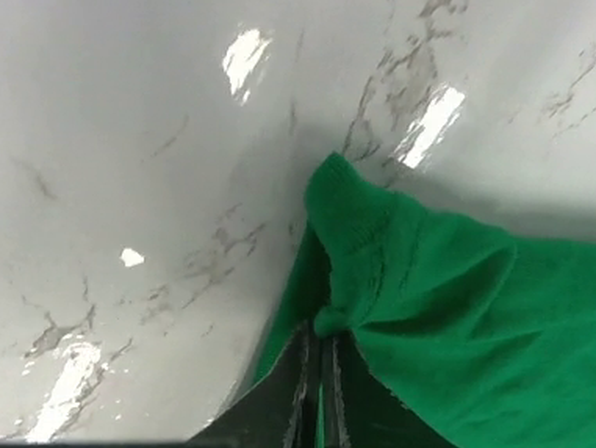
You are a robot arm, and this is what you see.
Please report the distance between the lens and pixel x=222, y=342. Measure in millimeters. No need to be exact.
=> 155
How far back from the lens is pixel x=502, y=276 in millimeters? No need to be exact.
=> 161
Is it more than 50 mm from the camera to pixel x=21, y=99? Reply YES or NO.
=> YES
